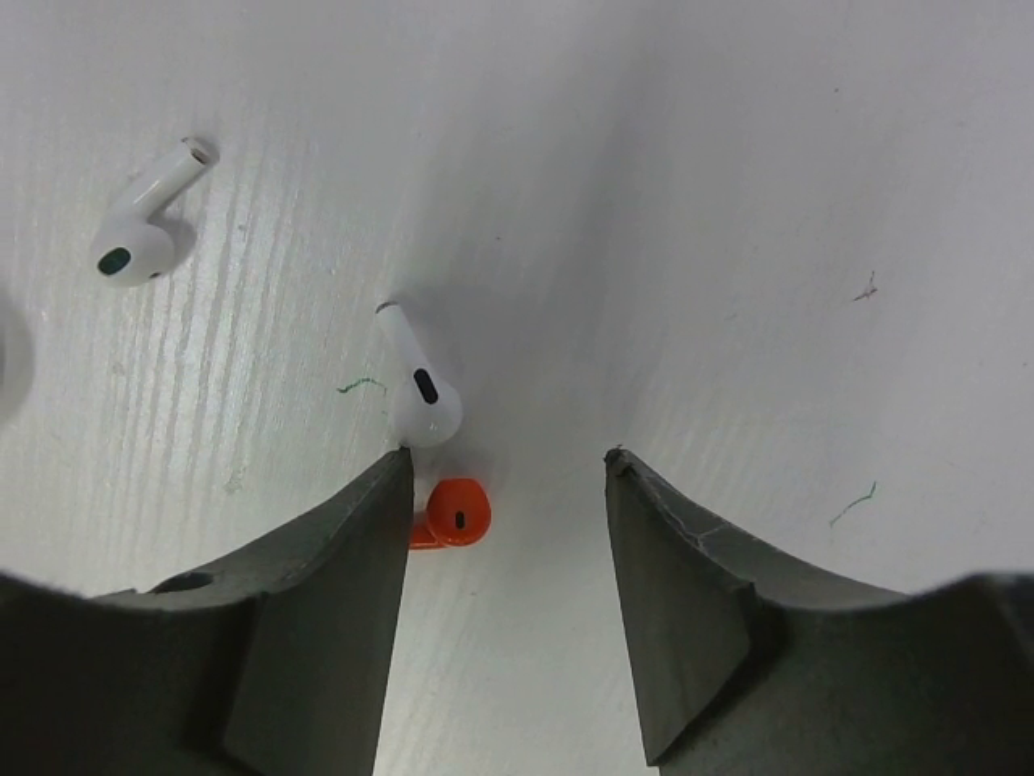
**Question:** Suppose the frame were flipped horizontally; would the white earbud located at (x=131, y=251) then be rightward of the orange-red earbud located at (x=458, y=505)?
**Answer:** Yes.

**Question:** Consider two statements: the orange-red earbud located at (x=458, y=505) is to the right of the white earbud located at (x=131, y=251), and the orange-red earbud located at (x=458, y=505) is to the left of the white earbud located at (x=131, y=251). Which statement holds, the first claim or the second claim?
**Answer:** The first claim.

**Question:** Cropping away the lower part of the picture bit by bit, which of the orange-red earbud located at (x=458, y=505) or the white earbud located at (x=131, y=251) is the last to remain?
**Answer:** The white earbud.

